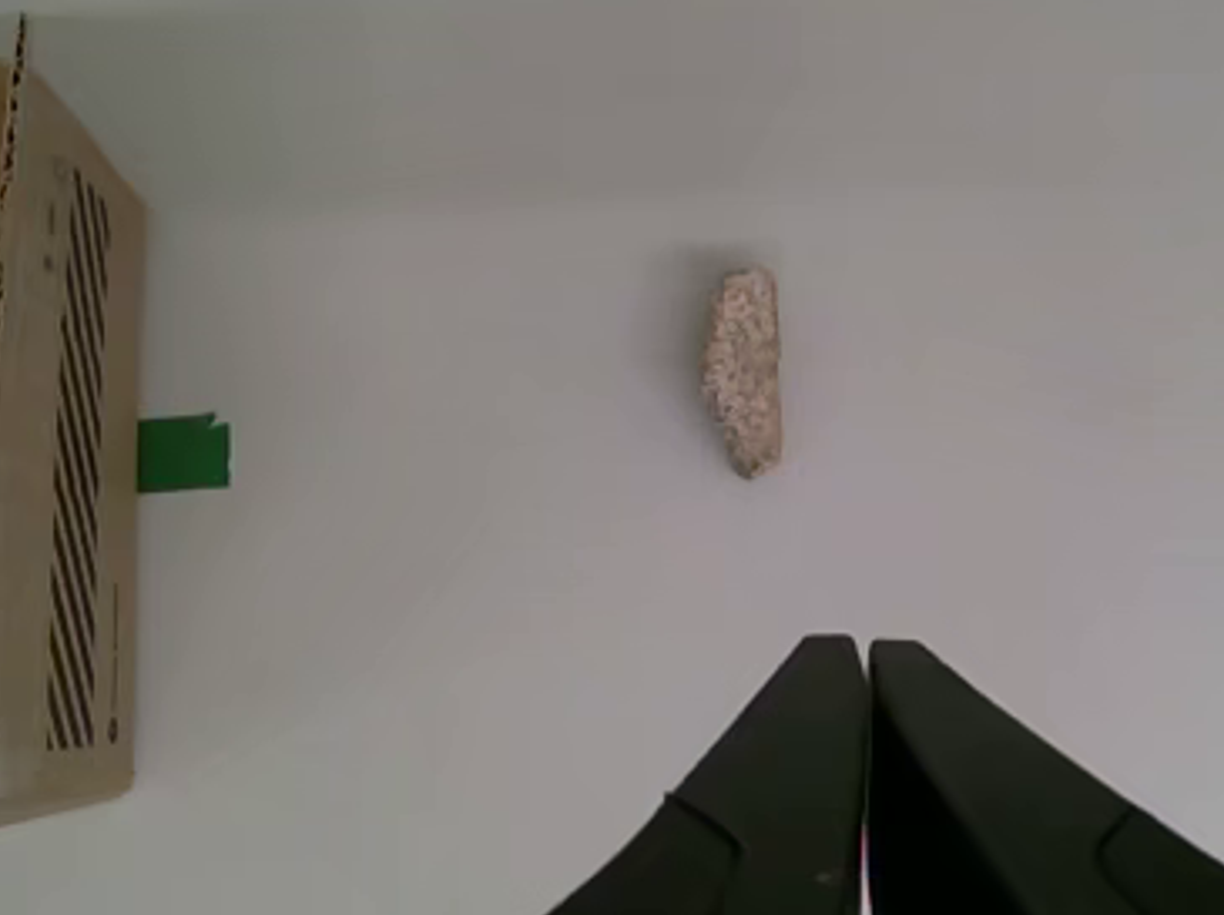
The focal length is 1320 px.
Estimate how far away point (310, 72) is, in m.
0.468
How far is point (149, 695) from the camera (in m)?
0.425
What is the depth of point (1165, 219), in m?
0.494
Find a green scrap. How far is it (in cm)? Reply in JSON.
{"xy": [182, 450], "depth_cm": 44.0}
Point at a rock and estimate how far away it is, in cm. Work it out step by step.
Position in the image: (742, 397)
Endpoints: (741, 273), (741, 470)
Size in the image = 470 - 273 = 197 px
Real size ~ 6.8 cm
Depth = focal length * real size / size in the image = 1320 * 6.8 / 197 = 45.6 cm
